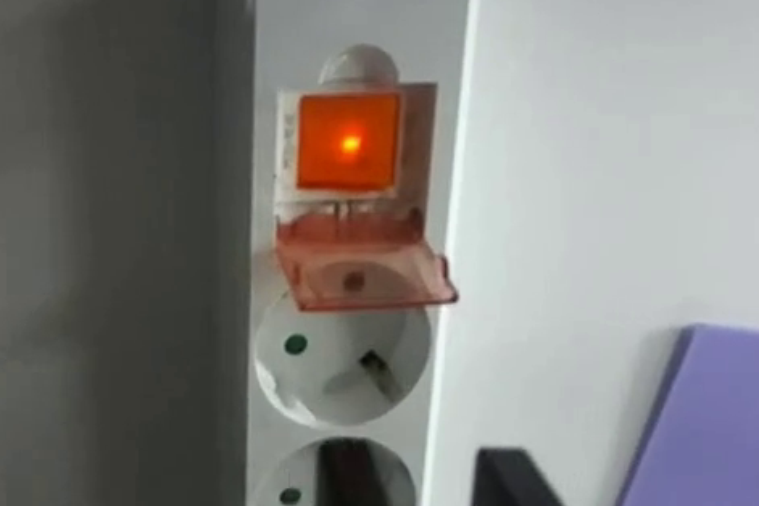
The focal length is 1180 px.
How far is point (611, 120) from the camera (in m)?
0.297
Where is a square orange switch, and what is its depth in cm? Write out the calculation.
Pixel: (352, 116)
Edges: (297, 141), (398, 141)
Size in pixels = 398 - 297 = 101 px
Physical size: about 2.2 cm
Depth = focal length * physical size / size in pixels = 1180 * 2.2 / 101 = 25.7 cm
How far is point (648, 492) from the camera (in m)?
0.348
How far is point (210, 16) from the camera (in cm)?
27.2
